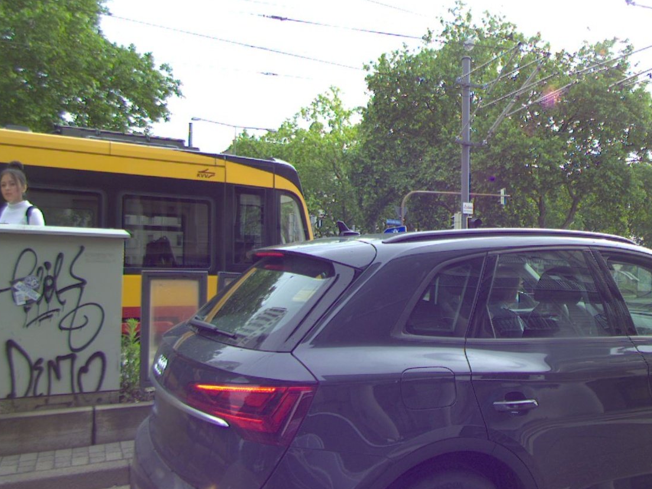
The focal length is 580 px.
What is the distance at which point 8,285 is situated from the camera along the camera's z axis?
432 centimetres

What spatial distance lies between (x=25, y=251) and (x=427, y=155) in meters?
41.0

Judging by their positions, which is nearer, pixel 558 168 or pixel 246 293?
pixel 246 293

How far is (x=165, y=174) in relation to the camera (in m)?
10.5

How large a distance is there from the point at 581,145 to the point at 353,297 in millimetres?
38569

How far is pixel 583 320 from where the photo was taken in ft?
8.54

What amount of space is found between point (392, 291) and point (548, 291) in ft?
3.28

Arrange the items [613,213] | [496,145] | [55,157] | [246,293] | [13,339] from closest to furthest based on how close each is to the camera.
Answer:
[246,293] < [13,339] < [55,157] < [496,145] < [613,213]

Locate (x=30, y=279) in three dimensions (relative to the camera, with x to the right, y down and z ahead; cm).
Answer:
(-202, 24, 440)

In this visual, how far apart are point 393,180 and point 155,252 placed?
34764 millimetres

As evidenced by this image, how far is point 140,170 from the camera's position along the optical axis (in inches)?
406

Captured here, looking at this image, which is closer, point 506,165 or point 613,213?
point 506,165

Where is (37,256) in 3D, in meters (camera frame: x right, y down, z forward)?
(-1.98, 0.08, 4.41)

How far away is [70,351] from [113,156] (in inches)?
248

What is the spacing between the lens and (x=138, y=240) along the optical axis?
10216 mm

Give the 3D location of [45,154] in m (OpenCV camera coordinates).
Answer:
(-4.26, -1.33, 9.80)

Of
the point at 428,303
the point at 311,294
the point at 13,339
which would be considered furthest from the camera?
the point at 13,339

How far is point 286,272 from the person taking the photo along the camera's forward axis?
254 centimetres

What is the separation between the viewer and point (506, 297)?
3590mm

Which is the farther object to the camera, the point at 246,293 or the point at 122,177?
the point at 122,177

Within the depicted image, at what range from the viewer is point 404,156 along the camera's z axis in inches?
1871

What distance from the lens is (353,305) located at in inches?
86.0

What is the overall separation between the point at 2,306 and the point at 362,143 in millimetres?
42536
